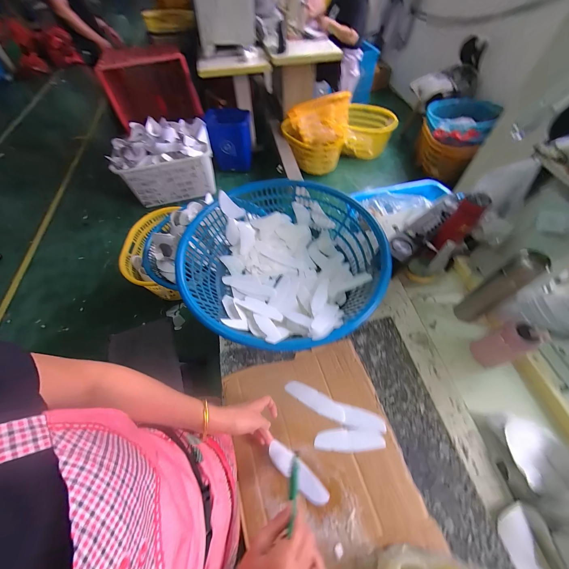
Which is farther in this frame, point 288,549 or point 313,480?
point 313,480

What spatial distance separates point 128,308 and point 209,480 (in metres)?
1.51

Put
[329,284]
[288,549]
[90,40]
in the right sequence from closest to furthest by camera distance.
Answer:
[288,549] < [329,284] < [90,40]

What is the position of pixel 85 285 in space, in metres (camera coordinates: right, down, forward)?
(-1.370, 0.007, 1.711)

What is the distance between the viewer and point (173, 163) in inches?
73.46

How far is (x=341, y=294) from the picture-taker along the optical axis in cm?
65.5

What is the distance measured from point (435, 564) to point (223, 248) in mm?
789

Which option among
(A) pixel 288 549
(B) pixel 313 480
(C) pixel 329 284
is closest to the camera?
(A) pixel 288 549

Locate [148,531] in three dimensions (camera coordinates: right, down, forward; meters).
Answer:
(-0.119, 0.217, 0.218)

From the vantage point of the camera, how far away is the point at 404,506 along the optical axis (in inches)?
17.61

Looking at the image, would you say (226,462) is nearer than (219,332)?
Yes

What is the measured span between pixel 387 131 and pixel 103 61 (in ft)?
6.98

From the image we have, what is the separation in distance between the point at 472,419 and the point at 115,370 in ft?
2.31

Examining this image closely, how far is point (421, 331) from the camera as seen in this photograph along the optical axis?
64.5cm

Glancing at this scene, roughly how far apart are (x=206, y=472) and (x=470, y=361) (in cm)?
63.3

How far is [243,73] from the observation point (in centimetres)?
173.9

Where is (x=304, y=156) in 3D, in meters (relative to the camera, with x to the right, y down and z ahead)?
(0.184, -1.171, 2.274)

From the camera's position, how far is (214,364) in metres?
1.33

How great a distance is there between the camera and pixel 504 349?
0.55m

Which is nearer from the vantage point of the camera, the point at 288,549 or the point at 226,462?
the point at 288,549

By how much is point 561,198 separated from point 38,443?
89.5 cm

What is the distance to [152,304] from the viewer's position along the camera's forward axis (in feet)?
5.18

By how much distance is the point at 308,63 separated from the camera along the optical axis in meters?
1.74
